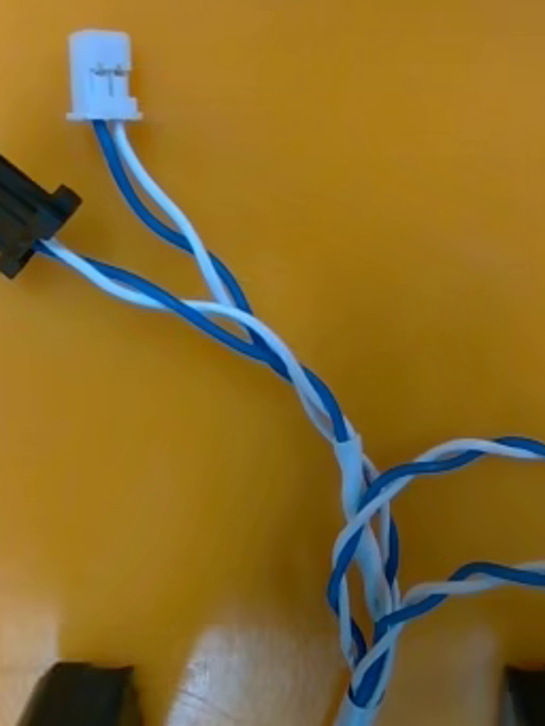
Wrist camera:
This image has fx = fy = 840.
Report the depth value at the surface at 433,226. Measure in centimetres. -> 8.6 centimetres.
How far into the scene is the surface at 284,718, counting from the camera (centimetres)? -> 10.9 centimetres.
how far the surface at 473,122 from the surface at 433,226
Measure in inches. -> 0.4 inches.
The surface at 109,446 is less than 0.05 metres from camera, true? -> No.
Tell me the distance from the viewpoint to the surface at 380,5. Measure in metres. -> 0.078 metres.
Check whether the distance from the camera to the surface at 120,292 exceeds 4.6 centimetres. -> Yes.
